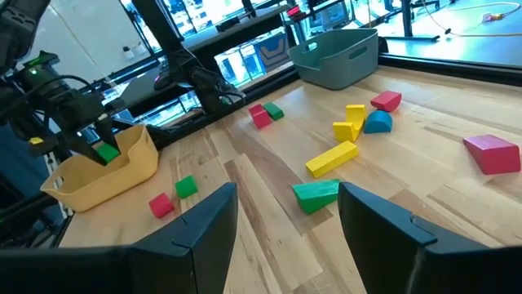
A speaker who always confuses left and right asks for 'the left one' of the pink block seen at (495, 153) and the green block seen at (316, 194) in this picture. Which do they actually want, the green block seen at (316, 194) or the pink block seen at (495, 153)?
[A] the pink block [B] the green block
Answer: [A]
Would a robot that believes the green block seen at (316, 194) is further left than the pink block seen at (495, 153) in this view be mistaken?
[A] yes [B] no
Answer: [B]
